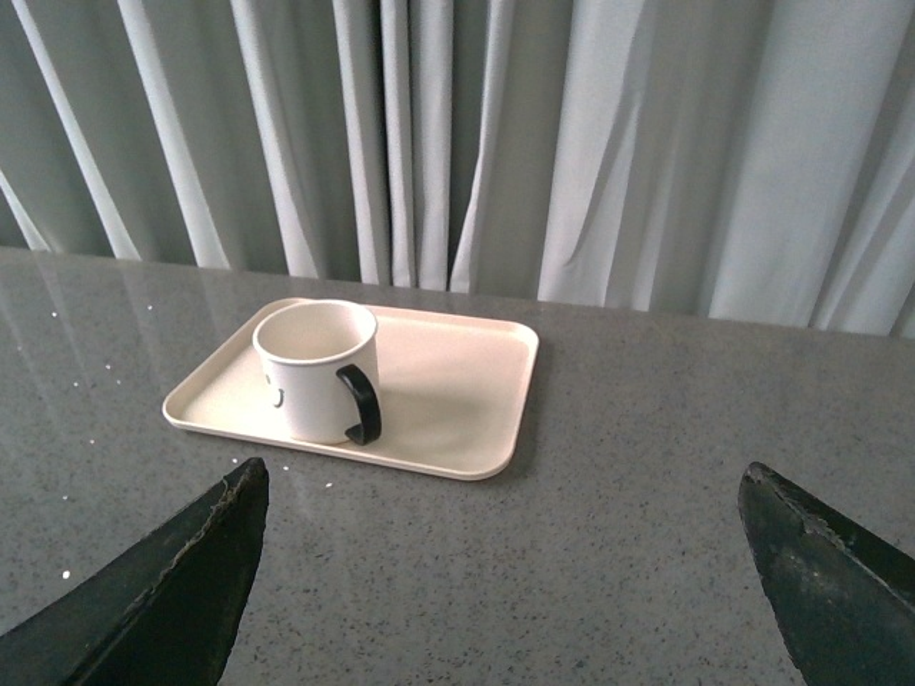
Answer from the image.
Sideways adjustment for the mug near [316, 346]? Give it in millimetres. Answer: Roughly 131 millimetres left for the mug near [316, 346].
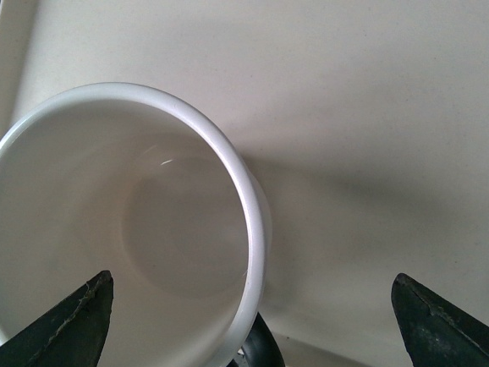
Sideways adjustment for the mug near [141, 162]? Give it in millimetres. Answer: Roughly 52 millimetres left for the mug near [141, 162].
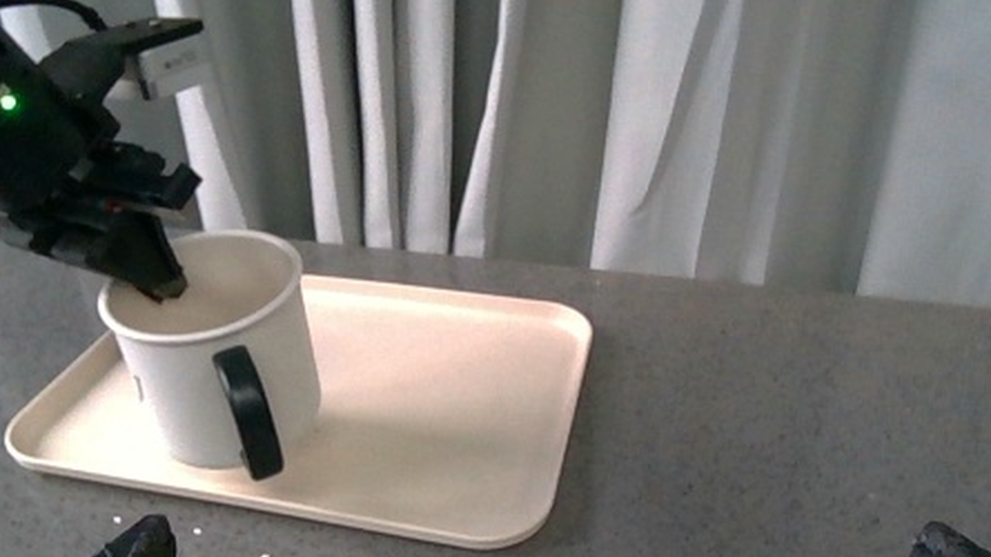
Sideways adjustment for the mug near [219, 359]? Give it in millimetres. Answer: Roughly 123 millimetres left for the mug near [219, 359].
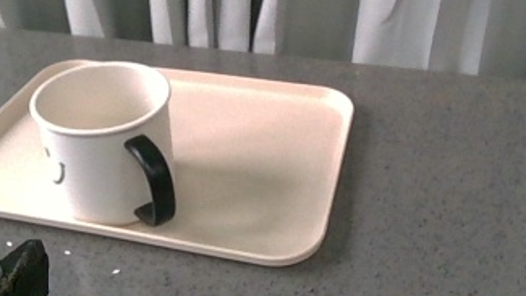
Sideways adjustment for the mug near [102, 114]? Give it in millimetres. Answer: Roughly 131 millimetres left for the mug near [102, 114].
